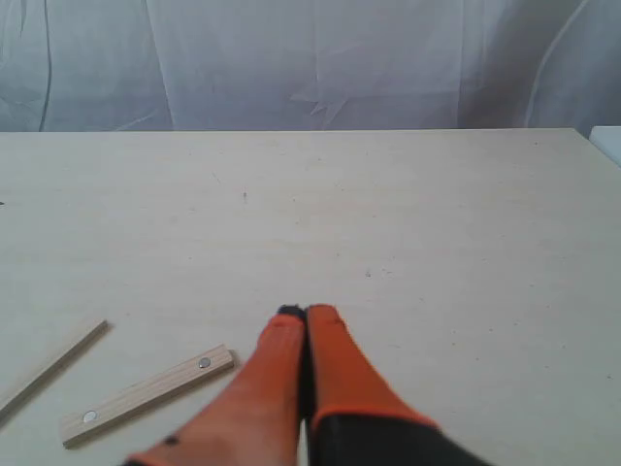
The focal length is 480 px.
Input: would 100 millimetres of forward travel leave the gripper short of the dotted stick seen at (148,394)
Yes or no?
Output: Yes
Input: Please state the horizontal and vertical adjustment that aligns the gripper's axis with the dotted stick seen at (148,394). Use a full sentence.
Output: To center the dotted stick seen at (148,394) on the tool axis, the gripper moves 10.2 centimetres to the left and 14.9 centimetres down.
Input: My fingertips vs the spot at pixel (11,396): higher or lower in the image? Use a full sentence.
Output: The fingertips are higher in the image.
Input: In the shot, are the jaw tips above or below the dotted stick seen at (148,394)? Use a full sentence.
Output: In the shot, the jaw tips are above the dotted stick seen at (148,394).
